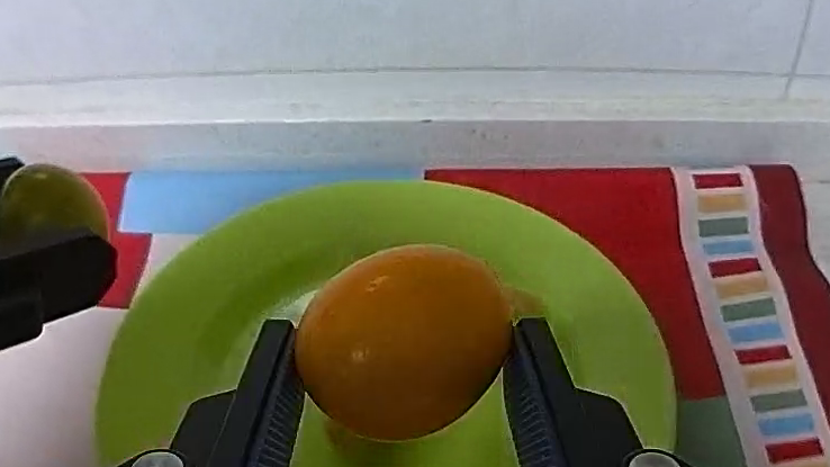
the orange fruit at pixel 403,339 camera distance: 10.6 cm
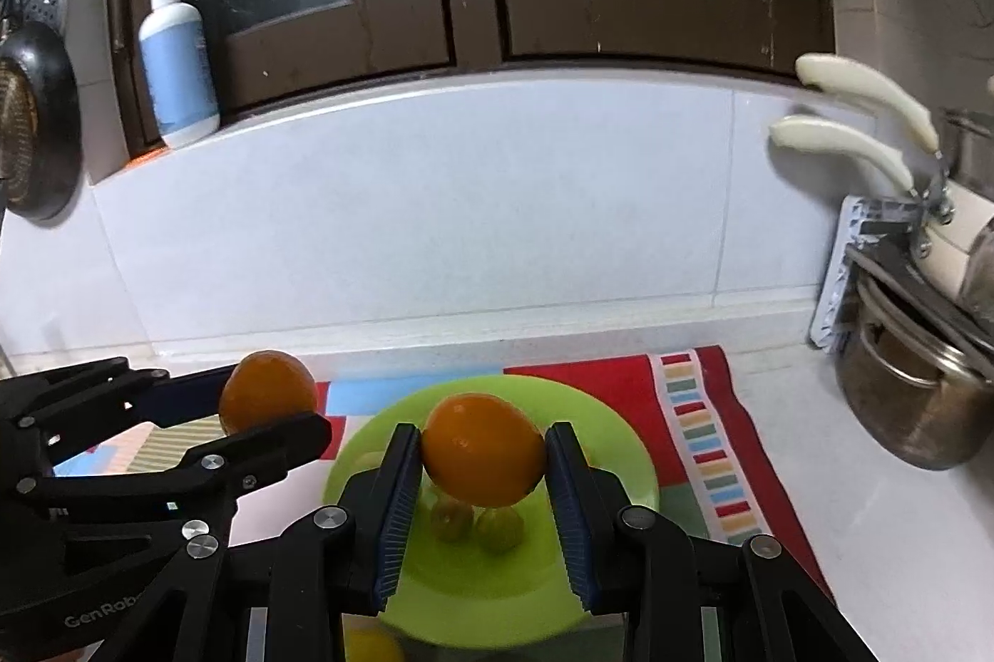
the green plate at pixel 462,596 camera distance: 21.2 cm
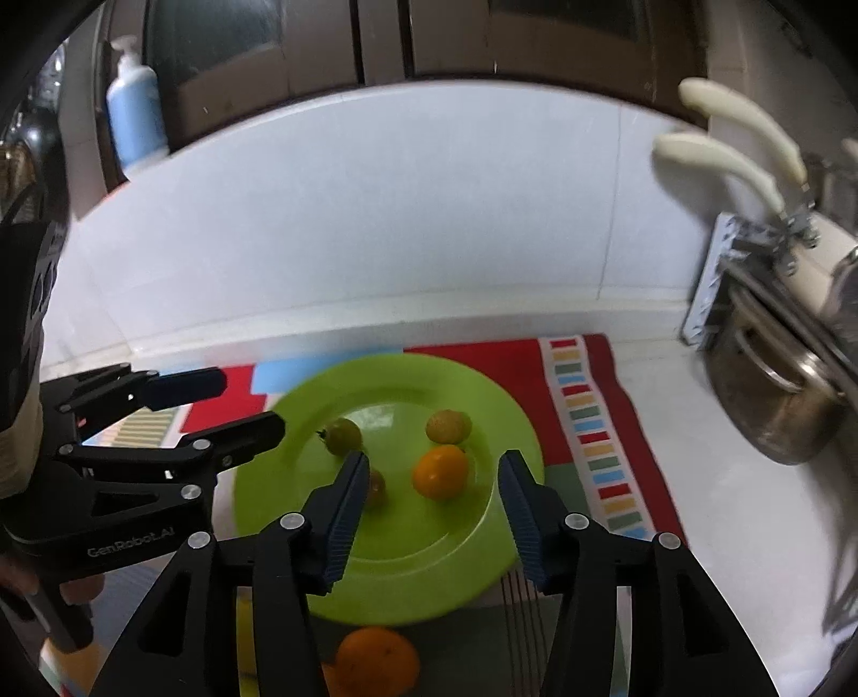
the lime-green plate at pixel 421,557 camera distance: 17.4 cm
